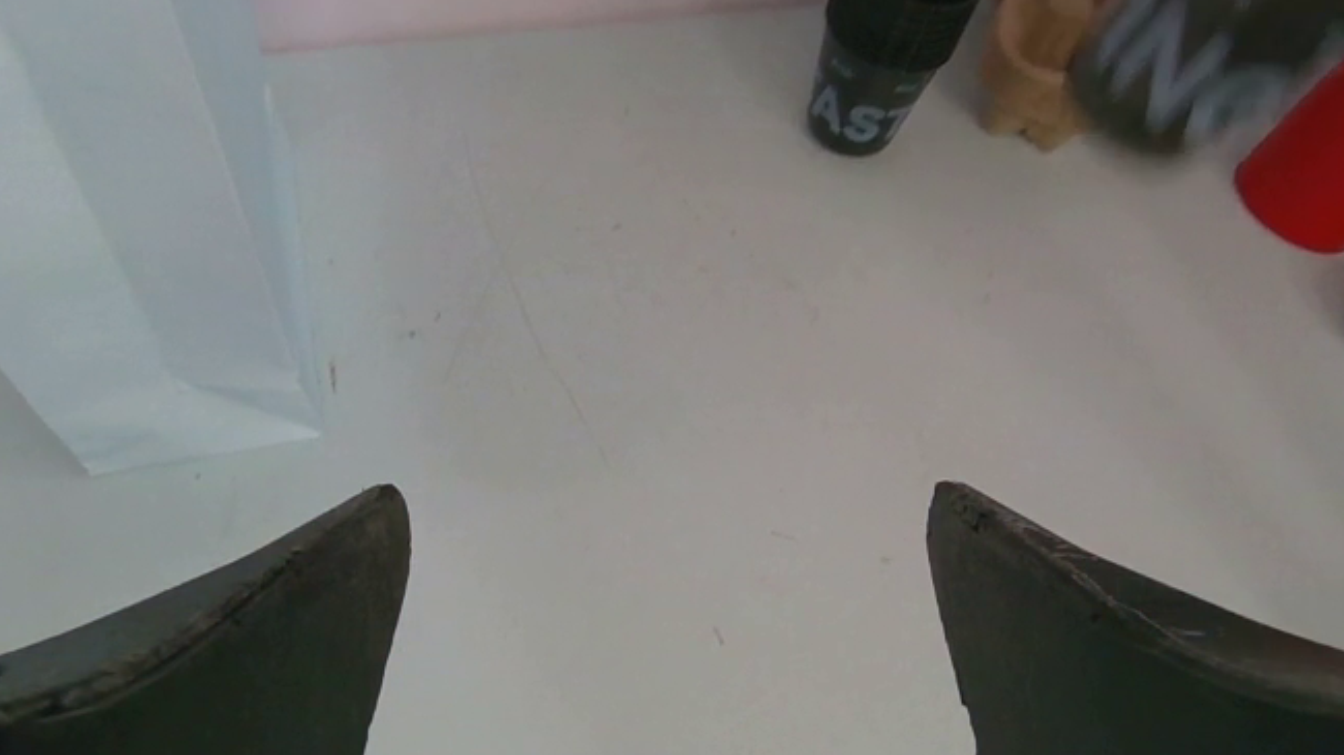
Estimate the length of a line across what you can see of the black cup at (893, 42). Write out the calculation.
Actual size ≈ 7.9 cm
Opposite edges: (828, 20), (946, 60)
Size in the image = √((946 − 828)² + (60 − 20)²) = 125 px
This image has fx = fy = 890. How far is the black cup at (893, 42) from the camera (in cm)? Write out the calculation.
Depth = focal length × actual size / size in the image = 890 × 7.9 / 125 = 56.2 cm
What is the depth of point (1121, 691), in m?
0.085
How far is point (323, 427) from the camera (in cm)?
47.0
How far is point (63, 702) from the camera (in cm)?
6.6
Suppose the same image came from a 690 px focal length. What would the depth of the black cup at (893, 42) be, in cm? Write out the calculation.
Depth = focal length × actual size / size in the image = 690 × 7.9 / 125 = 43.6 cm
